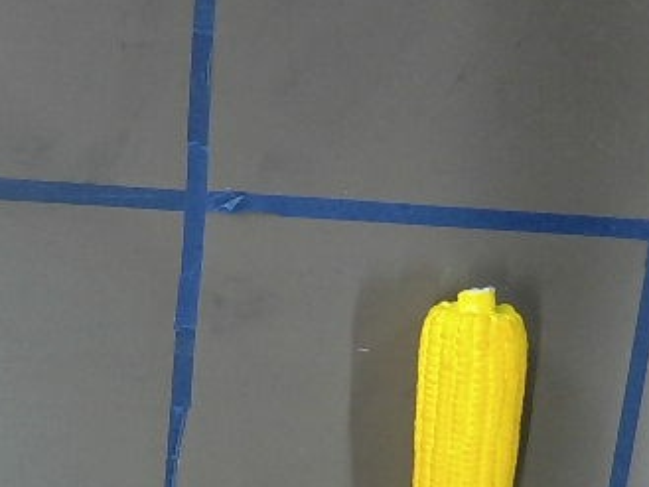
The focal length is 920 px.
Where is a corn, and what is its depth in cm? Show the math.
Pixel: (470, 377)
Opposite edges: (415, 467), (513, 474)
Span in pixels = √((513 − 415)² + (474 − 467)²) = 98 px
True span ≈ 4.6 cm
Depth = focal length × true span / span in pixels = 920 × 4.6 / 98 = 43.2 cm
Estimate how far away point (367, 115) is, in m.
0.44
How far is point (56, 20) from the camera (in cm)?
41.5
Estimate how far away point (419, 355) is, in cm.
44.5
